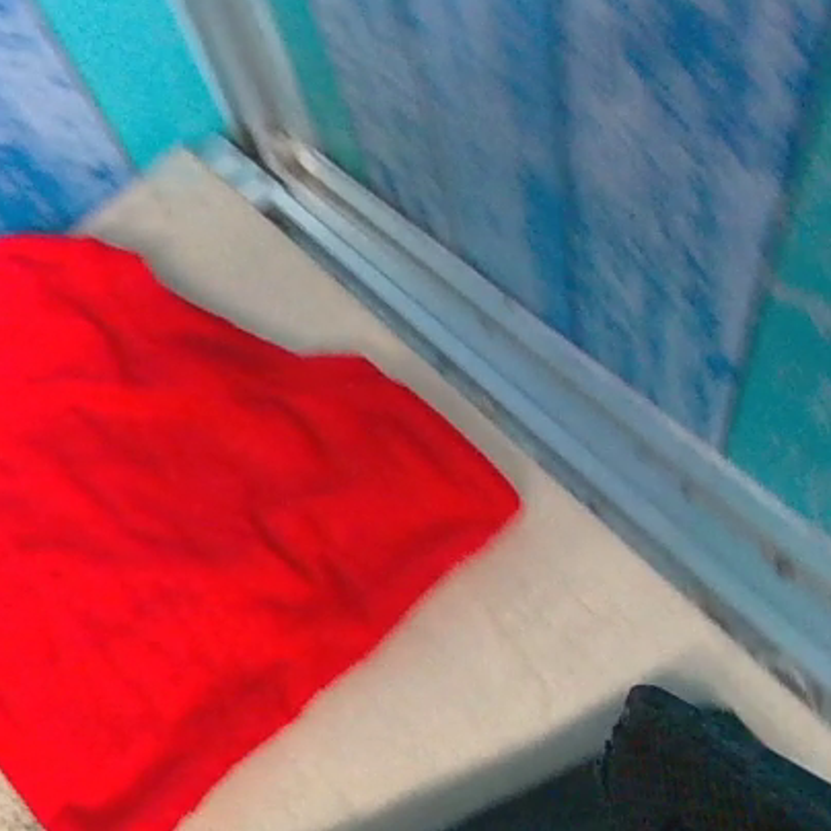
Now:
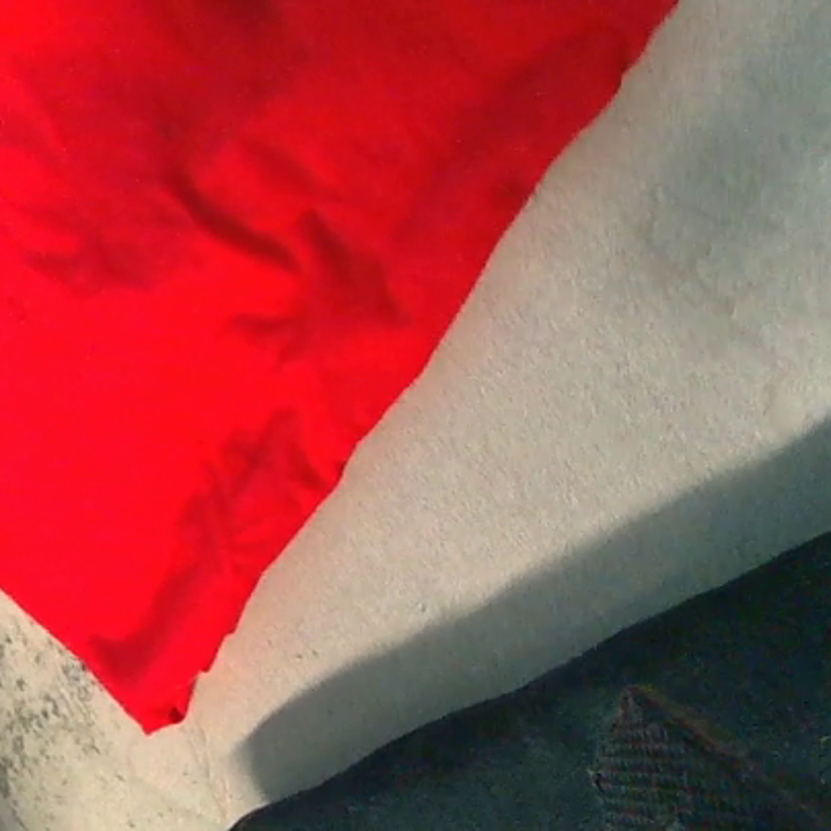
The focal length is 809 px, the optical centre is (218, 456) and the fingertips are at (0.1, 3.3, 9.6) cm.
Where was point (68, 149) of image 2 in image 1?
[182, 481]
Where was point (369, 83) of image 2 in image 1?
[374, 504]
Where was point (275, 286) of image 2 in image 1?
[297, 587]
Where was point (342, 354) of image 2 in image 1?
[330, 635]
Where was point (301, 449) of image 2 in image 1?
[283, 687]
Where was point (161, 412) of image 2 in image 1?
[195, 645]
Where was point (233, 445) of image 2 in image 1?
[241, 675]
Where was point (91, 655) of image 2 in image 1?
[62, 820]
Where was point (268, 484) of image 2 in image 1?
[256, 704]
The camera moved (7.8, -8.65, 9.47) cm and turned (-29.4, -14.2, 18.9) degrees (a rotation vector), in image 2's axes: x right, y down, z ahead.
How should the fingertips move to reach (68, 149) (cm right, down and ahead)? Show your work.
In image 1: (182, 481)
Lens distortion: small
With the camera's turn undone = (182, 481) rotated by (29.4, 14.2, -18.9) degrees = (329, 10)
Shift in x = 329 - 68 = 261 px
Pixels from centre = 329 - 218 = 111 px
Depth = (focal length · move right - pixels from centre · move ahead) / shift = (809 · 7.8 - 111 · 9.47) / 261 = (6310.2 - 1051.17) / 261 = 5259.03 / 261 = 20.1 cm
Right of the camera = (x - centre x) · depth / focal length = (68 - 218) · 20.1 / 809 = -3.7 cm
Down from the camera = (y - centre y) · depth / focal length = (149 - 456) · 20.1 / 809 = -7.6 cm
Offset = (right, down, depth) - fingertips = (-3.7, -7.6, 20.1) - (0.1, 3.3, 9.6) = (-3.8, -10.9, 10.5) cm
Would the fingertips close on that exact spot? no
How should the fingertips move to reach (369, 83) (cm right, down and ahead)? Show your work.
In image 1: (374, 504)
Lens distortion: small
With the camera's turn undone = (374, 504) rotated by (29.4, 14.2, -18.9) degrees = (565, -59)
Shift in x = 565 - 369 = 196 px
Pixels from centre = 565 - 218 = 347 px
Depth = (focal length · move right - pixels from centre · move ahead) / shift = (809 · 7.8 - 347 · 9.47) / 196 = (6310.2 - 3286.09) / 196 = 3024.11 / 196 = 15.4 cm
Right of the camera = (x - centre x) · depth / focal length = (369 - 218) · 15.4 / 809 = 2.9 cm
Down from the camera = (y - centre y) · depth / focal length = (83 - 456) · 15.4 / 809 = -7.1 cm
Offset = (right, down, depth) - fingertips = (2.9, -7.1, 15.4) - (0.1, 3.3, 9.6) = (2.8, -10.4, 5.8) cm
Would the fingertips close on that exact spot? no
